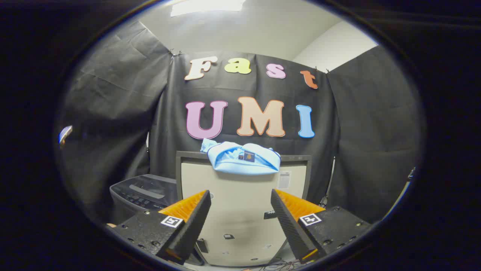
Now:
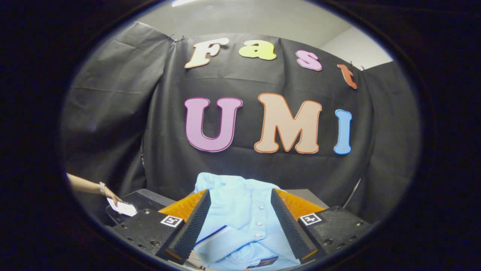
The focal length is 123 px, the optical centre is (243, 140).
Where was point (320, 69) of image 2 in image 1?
[284, 77]
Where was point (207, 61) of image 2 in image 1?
[202, 75]
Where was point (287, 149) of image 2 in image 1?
[260, 133]
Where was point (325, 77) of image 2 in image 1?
[288, 82]
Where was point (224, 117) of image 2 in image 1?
[215, 114]
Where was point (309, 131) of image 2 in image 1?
[275, 121]
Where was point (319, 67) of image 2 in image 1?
[283, 76]
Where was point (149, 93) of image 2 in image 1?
[157, 98]
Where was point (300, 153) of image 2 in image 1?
[270, 136]
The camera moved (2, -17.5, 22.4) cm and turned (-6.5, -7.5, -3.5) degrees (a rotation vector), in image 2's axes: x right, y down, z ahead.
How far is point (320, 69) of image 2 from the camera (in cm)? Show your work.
Same point in image 1: (284, 77)
Lens distortion: too large to triangulate
Depth ≈ 51.5 cm
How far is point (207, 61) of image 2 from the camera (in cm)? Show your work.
Same point in image 1: (202, 75)
Lens distortion: too large to triangulate
Depth ≈ 54.4 cm
